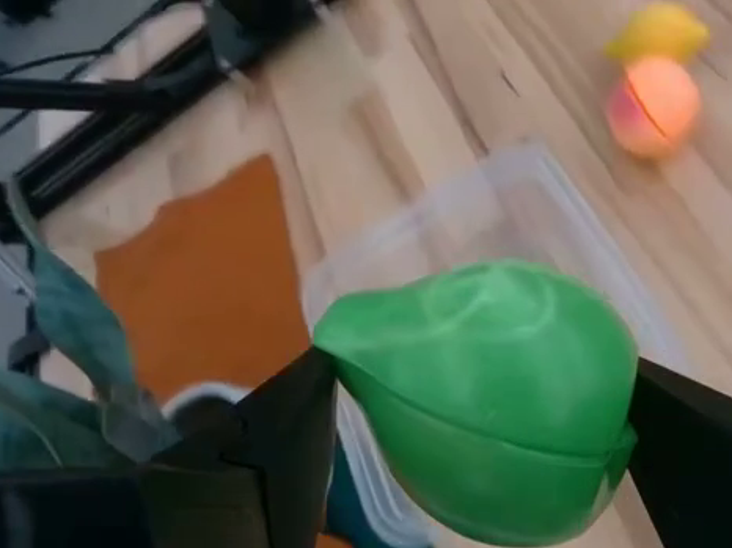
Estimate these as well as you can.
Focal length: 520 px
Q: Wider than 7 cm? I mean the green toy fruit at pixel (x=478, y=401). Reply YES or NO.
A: NO
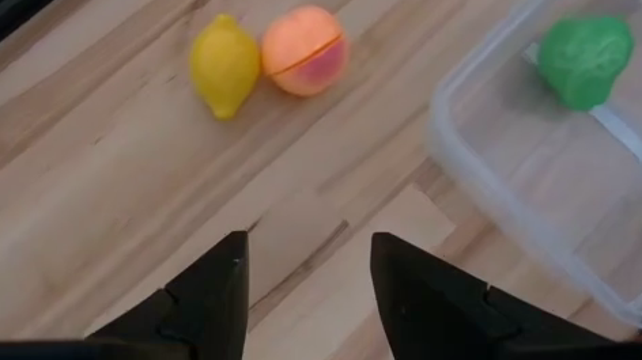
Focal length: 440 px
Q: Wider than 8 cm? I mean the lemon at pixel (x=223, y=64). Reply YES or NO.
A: NO
